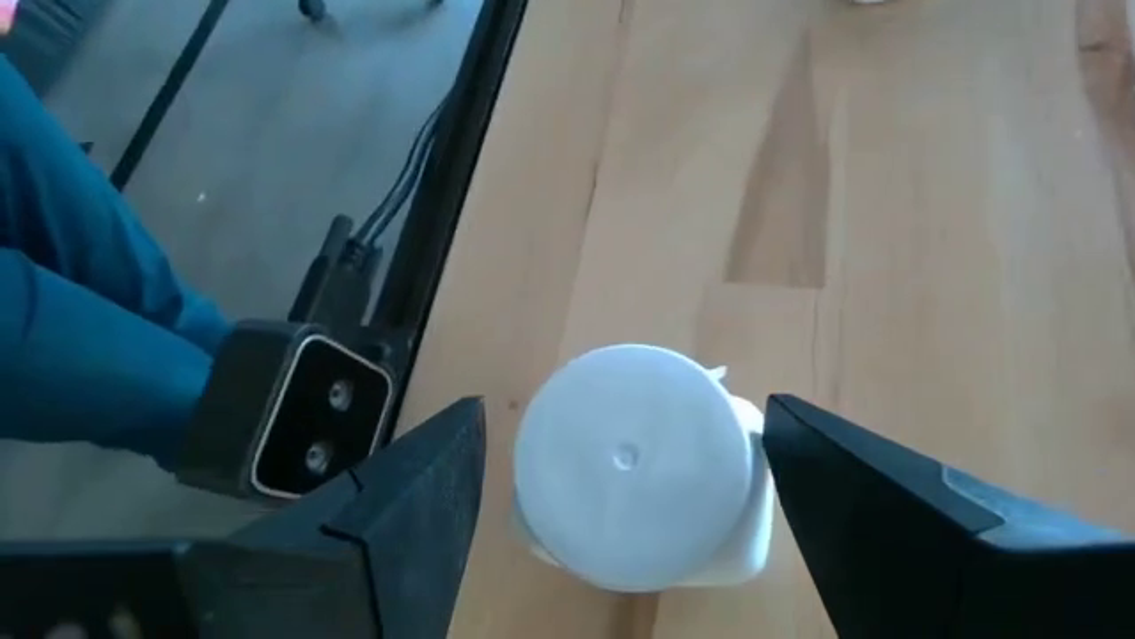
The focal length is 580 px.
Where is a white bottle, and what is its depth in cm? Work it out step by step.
Location: (641, 469)
Opposite edges: (643, 345), (643, 591)
Apparent span = 591 - 345 = 246 px
Actual span: about 3.9 cm
Depth = focal length * actual span / apparent span = 580 * 3.9 / 246 = 9.2 cm
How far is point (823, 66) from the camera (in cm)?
21.5
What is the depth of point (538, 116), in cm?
23.4
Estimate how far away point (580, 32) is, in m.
0.248
